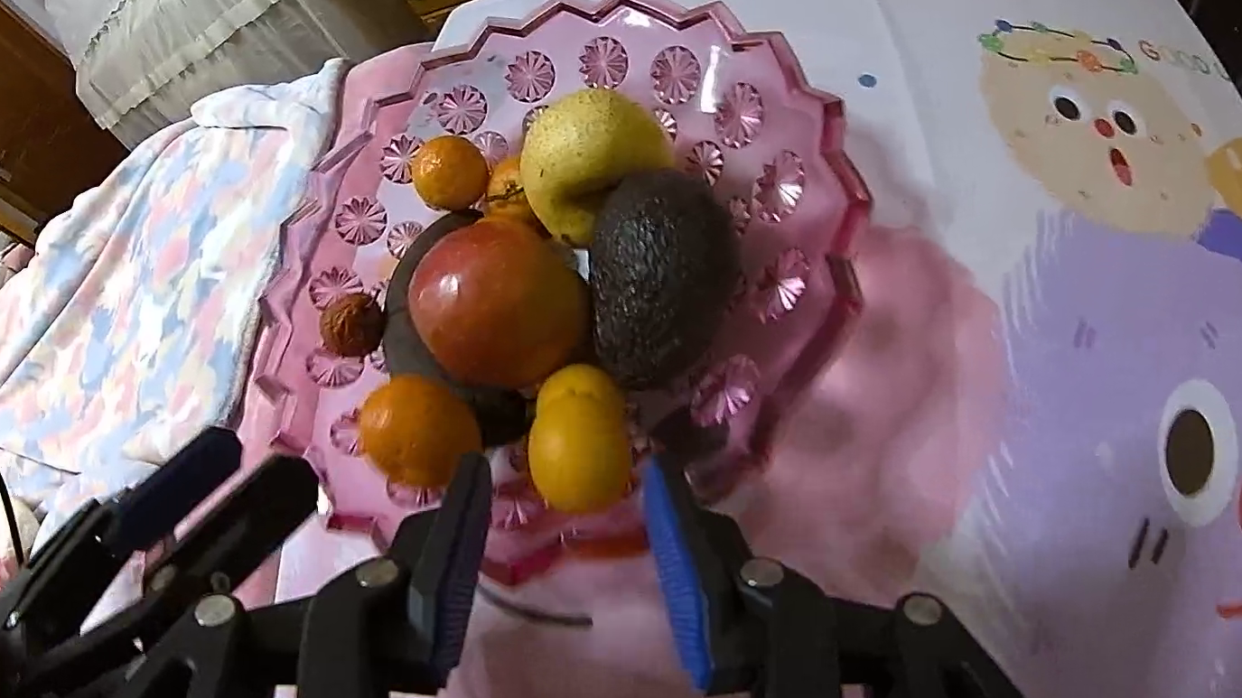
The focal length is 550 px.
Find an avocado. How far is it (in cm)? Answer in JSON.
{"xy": [662, 250], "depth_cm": 17.8}
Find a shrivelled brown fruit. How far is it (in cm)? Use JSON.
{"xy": [350, 323], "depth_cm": 23.9}
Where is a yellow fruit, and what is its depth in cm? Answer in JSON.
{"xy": [446, 168], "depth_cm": 26.0}
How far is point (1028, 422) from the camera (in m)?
0.162
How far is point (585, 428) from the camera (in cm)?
16.4
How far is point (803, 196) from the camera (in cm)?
18.2
